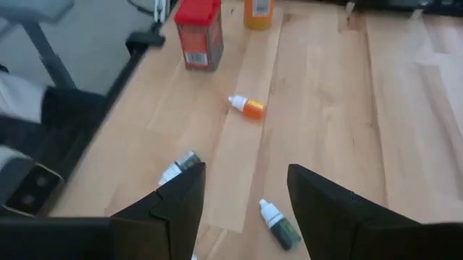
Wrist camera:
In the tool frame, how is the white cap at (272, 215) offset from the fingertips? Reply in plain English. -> It's 2.9 cm right, 9.4 cm down and 8.0 cm forward in the gripper's frame.
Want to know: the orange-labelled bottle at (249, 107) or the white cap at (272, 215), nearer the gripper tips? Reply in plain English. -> closer: the white cap
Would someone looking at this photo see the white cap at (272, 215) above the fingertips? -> No.
